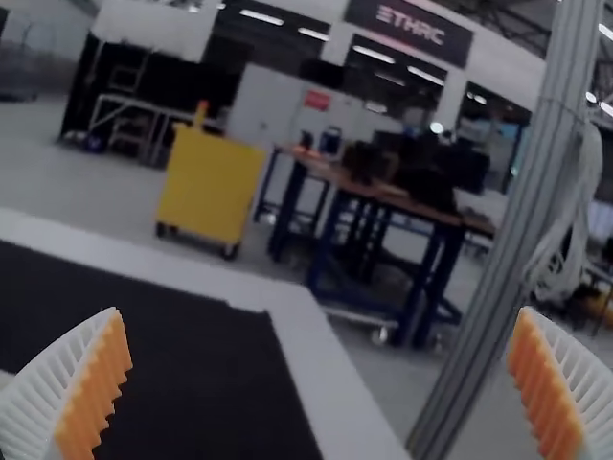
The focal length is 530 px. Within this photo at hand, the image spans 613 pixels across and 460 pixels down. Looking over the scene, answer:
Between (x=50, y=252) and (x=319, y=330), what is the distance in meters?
0.547

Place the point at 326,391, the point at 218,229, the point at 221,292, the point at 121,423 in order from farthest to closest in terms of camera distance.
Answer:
the point at 218,229
the point at 221,292
the point at 326,391
the point at 121,423

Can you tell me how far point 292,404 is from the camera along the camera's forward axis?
66.4 centimetres

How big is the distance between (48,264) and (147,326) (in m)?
0.261

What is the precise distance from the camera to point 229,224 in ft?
12.933

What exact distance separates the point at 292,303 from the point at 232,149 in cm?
290.0

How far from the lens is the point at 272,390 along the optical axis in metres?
0.689

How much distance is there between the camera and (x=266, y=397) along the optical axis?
664 millimetres

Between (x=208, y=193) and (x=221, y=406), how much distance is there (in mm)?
3423

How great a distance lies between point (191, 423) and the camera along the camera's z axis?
1.780 feet

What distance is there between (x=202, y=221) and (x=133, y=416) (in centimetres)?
351.4

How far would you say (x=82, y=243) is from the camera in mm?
1025

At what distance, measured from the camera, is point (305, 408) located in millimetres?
666

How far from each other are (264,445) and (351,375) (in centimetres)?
29.4

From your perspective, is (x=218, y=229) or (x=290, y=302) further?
(x=218, y=229)

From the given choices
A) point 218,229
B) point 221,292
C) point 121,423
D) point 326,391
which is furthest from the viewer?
point 218,229

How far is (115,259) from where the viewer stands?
1.004m

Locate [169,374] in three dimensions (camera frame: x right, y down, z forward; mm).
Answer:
(-185, 170, 637)

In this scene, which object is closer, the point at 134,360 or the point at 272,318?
the point at 134,360

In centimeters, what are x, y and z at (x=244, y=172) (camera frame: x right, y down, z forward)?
(-50.9, -51.4, 386.6)

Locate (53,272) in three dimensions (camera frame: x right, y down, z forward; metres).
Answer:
(-0.450, 0.054, 0.810)

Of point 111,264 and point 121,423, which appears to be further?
point 111,264

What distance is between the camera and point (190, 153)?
152.05 inches
